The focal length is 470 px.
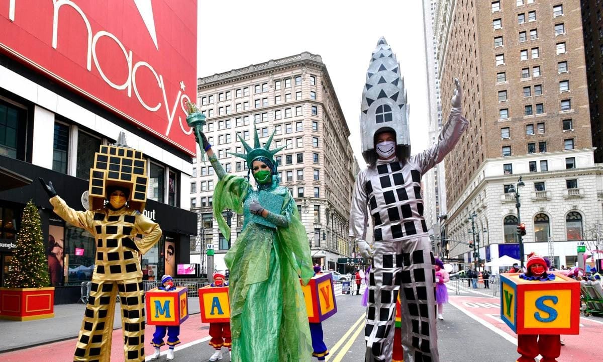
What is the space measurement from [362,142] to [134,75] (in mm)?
22748

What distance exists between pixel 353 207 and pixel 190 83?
28828 mm

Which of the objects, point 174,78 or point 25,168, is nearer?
point 25,168

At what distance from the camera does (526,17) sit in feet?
177

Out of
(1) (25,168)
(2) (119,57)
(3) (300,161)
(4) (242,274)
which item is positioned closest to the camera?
(4) (242,274)

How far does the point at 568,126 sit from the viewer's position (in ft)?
167

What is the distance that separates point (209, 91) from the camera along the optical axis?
77.4 m

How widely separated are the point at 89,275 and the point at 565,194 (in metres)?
46.3

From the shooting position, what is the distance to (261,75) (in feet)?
240

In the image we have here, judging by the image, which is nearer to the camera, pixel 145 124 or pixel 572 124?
pixel 145 124

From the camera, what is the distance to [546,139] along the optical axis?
51156 mm

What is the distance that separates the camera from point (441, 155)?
5.17 metres

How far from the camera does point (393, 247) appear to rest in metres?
4.95

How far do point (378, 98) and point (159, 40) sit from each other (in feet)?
84.4

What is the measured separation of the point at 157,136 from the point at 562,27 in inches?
1858

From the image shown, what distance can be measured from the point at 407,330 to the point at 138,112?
23.7 meters

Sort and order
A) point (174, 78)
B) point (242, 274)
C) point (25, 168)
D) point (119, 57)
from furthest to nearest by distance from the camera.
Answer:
point (174, 78) > point (119, 57) > point (25, 168) > point (242, 274)

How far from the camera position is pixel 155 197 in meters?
29.5

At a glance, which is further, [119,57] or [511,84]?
[511,84]

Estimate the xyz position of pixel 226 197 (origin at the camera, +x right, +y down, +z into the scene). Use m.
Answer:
(-0.91, 0.20, 5.70)

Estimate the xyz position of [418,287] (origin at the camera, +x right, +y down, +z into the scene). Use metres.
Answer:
(1.19, 1.09, 4.79)

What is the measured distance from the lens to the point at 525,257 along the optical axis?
54.9m

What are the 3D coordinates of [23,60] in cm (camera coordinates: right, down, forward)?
(-1070, -463, 1803)
